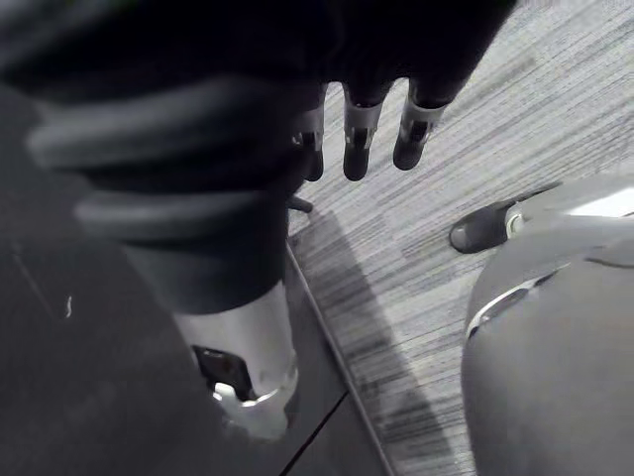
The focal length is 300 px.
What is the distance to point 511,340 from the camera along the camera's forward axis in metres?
0.11

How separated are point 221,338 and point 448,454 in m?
0.66

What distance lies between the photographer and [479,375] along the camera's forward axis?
11.5cm

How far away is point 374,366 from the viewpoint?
0.62 meters

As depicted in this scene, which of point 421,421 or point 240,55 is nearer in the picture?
point 240,55

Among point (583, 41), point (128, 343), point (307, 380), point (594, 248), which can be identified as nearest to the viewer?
point (594, 248)

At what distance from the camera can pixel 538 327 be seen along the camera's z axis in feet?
0.35

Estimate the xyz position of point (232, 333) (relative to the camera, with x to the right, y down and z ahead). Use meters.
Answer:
(-0.017, 0.019, 0.066)

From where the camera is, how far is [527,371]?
97 mm

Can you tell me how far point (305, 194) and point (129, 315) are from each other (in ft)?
1.75

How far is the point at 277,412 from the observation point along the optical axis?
0.08 meters

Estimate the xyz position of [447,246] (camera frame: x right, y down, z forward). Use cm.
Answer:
(26.0, -0.3, 56.7)

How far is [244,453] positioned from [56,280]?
0.19 meters

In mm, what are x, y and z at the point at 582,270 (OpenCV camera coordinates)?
(111, 9, 121)

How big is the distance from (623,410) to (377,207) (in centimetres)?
58.1

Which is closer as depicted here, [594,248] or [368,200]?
[594,248]

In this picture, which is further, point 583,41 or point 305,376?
point 583,41

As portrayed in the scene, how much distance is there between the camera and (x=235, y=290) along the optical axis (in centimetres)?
6.2

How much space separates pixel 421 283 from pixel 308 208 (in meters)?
0.29

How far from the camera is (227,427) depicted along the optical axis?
9.44 inches

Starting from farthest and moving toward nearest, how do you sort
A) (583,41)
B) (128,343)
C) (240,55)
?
(583,41)
(128,343)
(240,55)

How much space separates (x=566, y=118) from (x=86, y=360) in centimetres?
69.6

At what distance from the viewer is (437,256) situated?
0.57 meters
